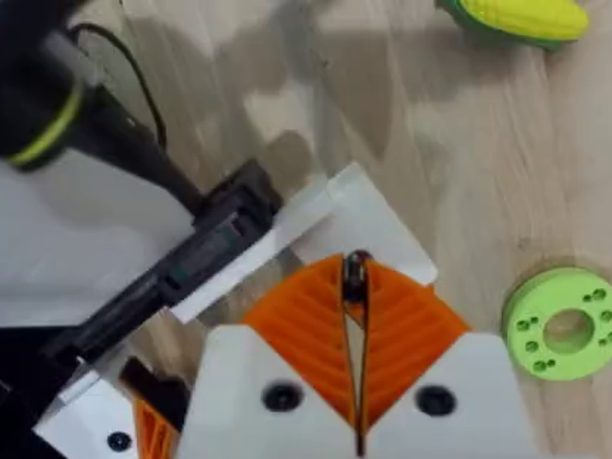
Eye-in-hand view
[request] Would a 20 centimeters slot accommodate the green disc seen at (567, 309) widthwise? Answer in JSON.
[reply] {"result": true}
